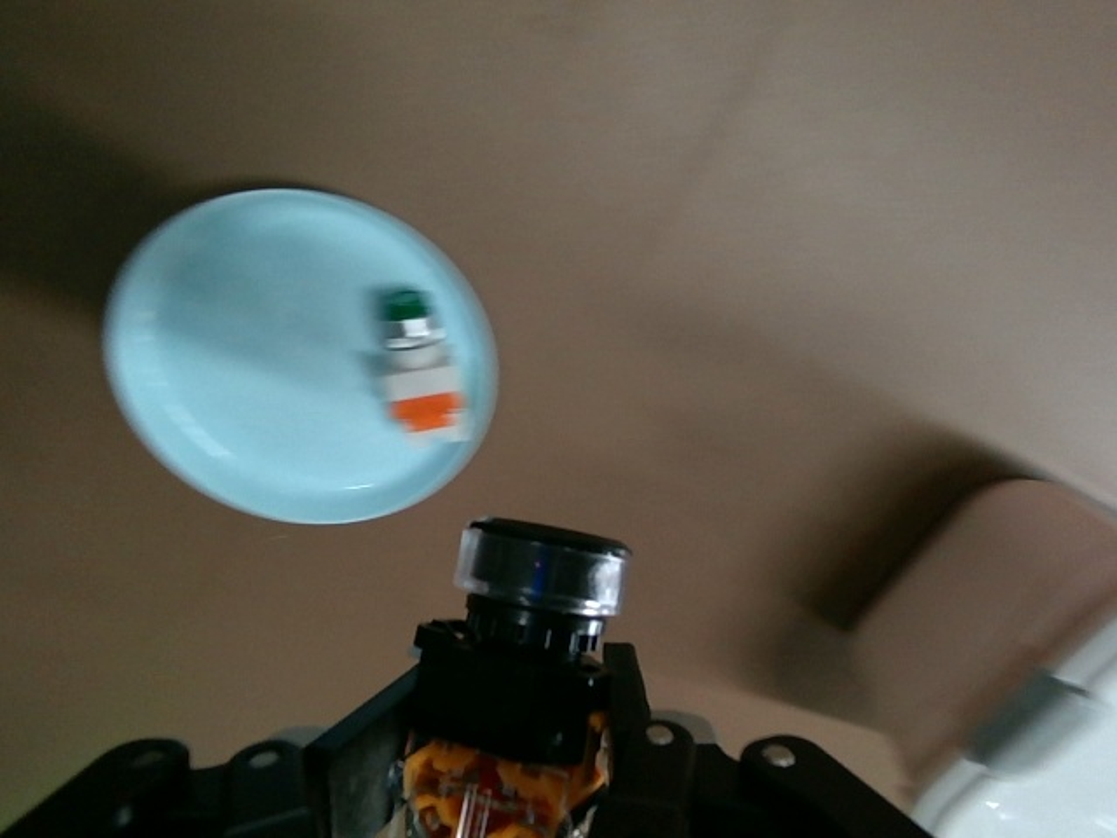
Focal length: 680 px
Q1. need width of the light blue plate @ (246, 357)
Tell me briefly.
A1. Looks like 18.8cm.

